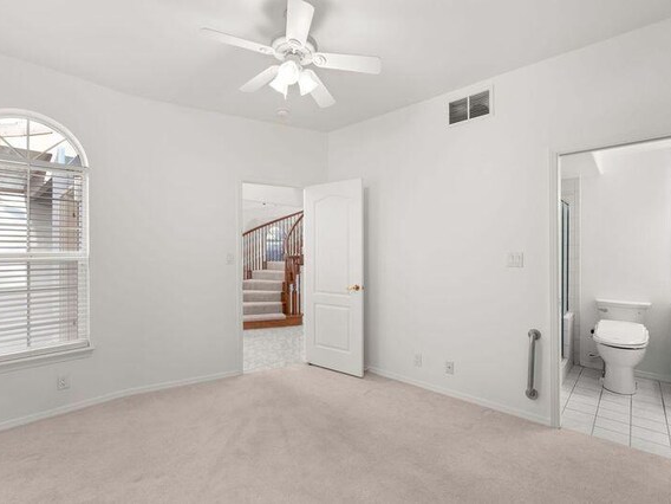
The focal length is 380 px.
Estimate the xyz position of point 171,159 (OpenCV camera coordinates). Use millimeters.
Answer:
(-1580, -895, 3614)

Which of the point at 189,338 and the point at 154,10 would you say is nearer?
the point at 154,10

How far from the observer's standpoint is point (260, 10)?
219 cm

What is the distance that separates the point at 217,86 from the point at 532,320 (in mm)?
3199

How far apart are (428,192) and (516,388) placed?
1832 millimetres

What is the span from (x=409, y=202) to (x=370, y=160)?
705 mm

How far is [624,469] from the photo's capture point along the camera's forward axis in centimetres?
229

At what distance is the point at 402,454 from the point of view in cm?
242

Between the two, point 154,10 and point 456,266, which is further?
point 456,266

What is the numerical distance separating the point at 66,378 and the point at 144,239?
4.20 ft

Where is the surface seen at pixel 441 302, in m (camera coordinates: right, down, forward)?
(0.97, 0.46, 3.48)

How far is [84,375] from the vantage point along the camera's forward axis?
3.11 m

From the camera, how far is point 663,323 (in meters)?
3.87

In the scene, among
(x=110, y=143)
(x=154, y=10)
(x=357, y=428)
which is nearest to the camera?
(x=154, y=10)

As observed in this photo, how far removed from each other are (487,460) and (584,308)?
281 centimetres

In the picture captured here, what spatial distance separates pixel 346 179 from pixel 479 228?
1680 millimetres

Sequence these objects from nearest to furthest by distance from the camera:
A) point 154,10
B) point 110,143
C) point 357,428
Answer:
point 154,10 < point 357,428 < point 110,143

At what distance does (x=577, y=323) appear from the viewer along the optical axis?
438cm

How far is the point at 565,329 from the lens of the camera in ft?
13.3

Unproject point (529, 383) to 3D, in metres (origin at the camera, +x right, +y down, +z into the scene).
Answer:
(1.46, 0.99, 2.86)

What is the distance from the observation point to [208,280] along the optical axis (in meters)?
3.81

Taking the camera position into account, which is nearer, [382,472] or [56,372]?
[382,472]

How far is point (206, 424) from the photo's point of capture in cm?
282
